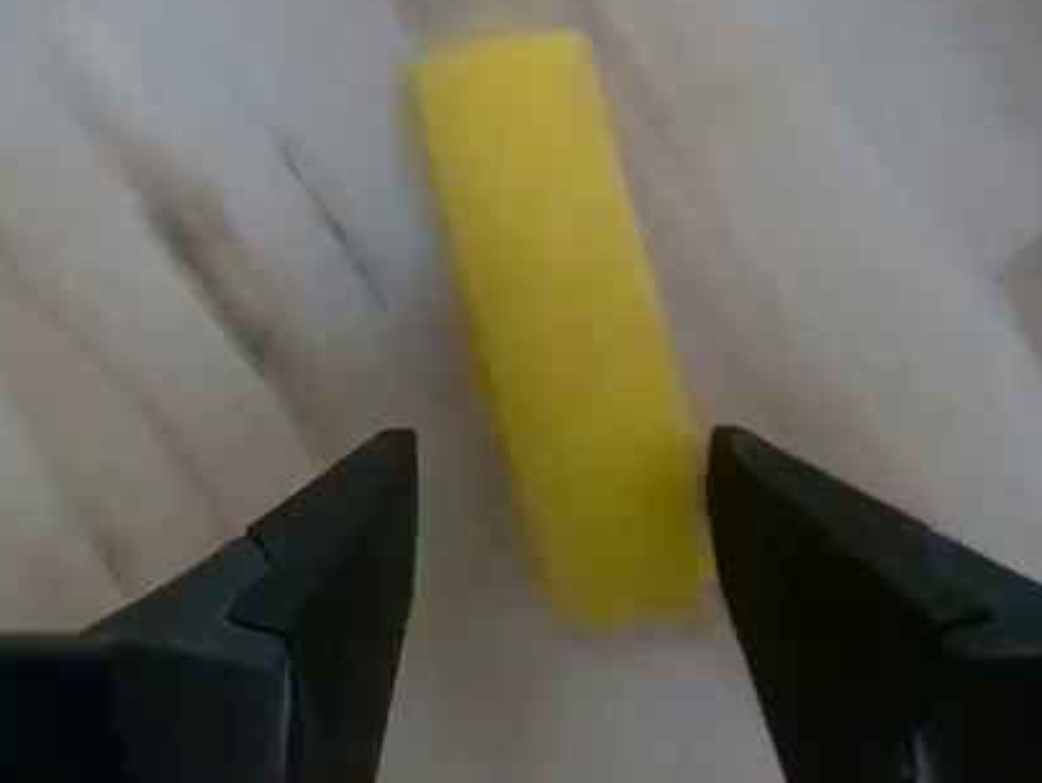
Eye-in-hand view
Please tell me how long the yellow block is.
Roughly 79 mm at its longest.
